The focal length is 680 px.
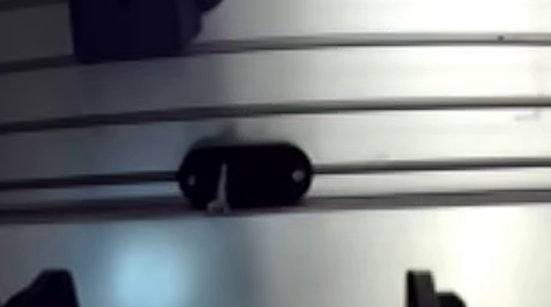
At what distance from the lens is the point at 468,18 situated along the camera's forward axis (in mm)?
479

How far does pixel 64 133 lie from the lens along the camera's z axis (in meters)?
0.531

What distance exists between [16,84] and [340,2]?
0.858 feet

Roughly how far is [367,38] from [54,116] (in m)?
0.251

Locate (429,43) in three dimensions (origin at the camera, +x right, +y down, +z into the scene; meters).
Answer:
(0.112, -0.082, 0.491)

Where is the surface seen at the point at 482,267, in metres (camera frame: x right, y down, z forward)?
(0.168, 0.092, 0.534)

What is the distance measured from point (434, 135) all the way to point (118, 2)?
25.3cm

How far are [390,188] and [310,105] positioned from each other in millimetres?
91

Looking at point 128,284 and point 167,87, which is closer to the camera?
point 167,87

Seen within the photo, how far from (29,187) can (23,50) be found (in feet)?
0.383

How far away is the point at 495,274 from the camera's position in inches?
21.06

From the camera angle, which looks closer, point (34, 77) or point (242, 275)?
point (34, 77)

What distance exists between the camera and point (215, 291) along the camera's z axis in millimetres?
562

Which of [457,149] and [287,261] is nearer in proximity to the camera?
[457,149]

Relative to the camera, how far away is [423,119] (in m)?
0.508

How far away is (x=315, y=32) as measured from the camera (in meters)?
0.491

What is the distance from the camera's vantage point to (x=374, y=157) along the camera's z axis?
52.1 cm

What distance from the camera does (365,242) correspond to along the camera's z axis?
0.536 m

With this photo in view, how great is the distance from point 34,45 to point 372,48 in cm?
26.0

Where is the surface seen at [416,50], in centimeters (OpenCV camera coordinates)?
(10.2, -7.6, 49.0)

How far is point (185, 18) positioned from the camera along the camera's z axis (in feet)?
1.450
